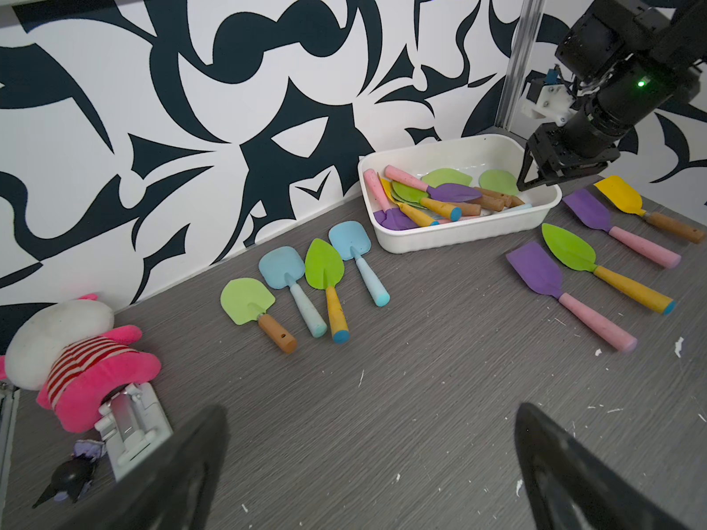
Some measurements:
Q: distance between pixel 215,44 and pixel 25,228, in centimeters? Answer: 35.4 cm.
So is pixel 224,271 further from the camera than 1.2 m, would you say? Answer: No.
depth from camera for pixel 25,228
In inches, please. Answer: 16.6 in.
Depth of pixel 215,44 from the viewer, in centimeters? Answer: 41.4 cm.
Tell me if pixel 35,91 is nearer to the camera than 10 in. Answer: No.
